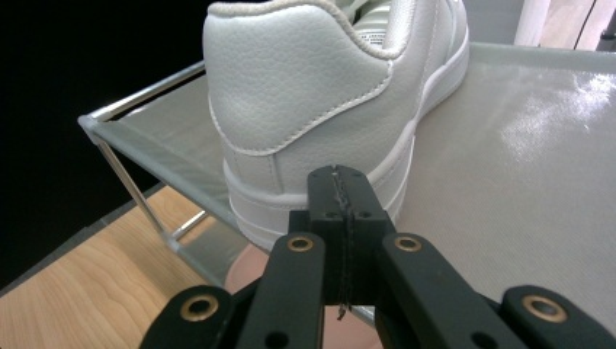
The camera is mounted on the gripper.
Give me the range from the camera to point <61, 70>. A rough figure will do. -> 94 centimetres
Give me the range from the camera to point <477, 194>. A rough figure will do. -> 17 centimetres
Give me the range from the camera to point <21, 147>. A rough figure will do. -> 95 centimetres
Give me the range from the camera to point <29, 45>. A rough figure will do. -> 87 centimetres
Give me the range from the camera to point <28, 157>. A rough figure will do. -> 98 centimetres
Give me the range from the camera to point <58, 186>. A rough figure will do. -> 107 centimetres
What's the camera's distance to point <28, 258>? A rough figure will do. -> 109 centimetres
